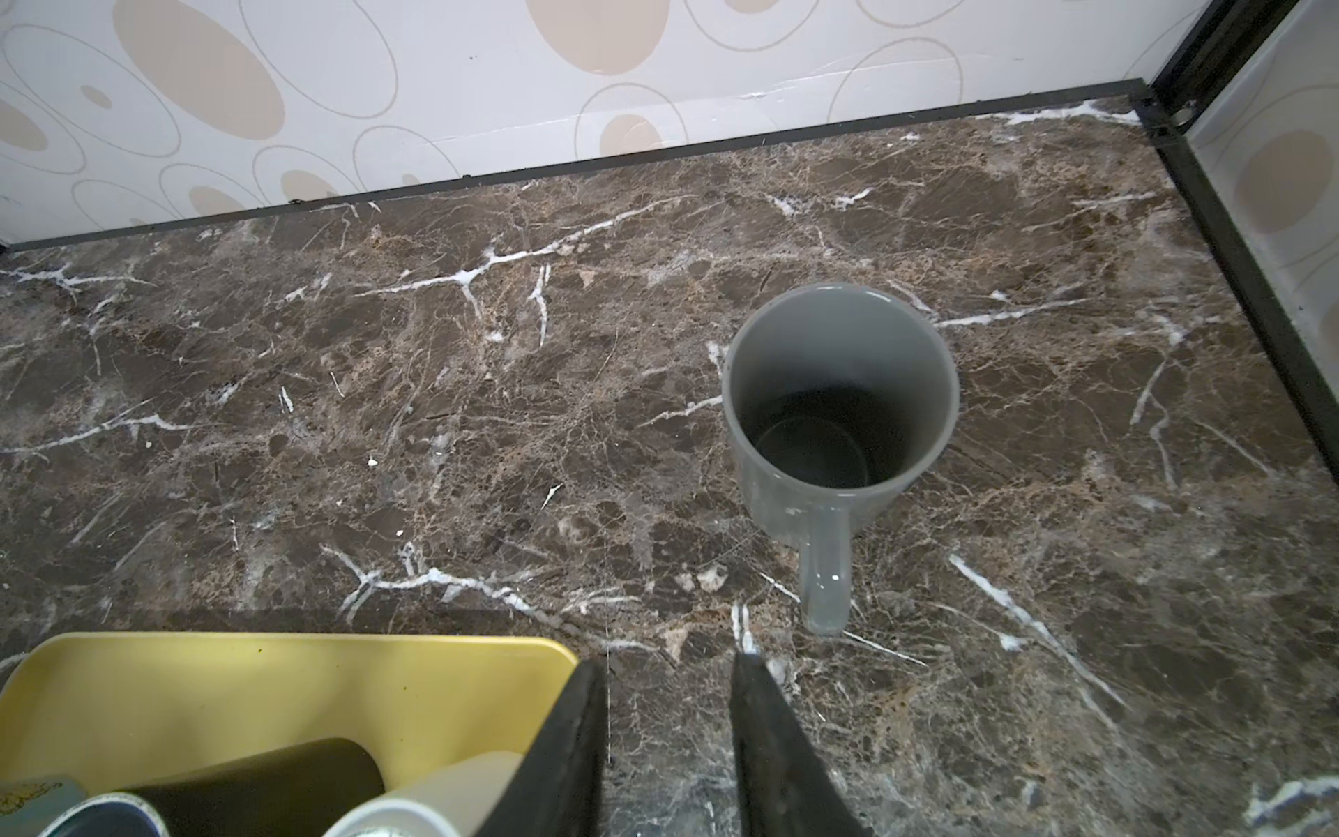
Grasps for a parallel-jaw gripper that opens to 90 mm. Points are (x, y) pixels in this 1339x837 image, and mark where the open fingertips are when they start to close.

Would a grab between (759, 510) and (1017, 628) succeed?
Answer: No

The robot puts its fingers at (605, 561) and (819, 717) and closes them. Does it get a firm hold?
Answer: No

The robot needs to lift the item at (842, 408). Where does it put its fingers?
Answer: [[712, 394], [918, 510]]

